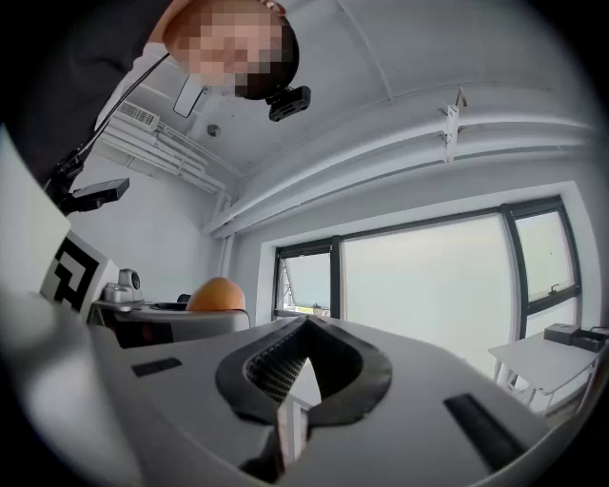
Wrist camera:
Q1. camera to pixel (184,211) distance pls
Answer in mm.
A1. 1814mm

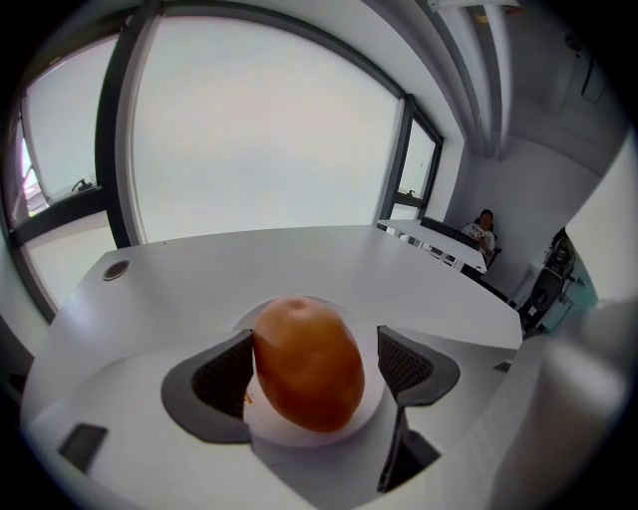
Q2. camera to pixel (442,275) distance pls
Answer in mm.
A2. 336mm

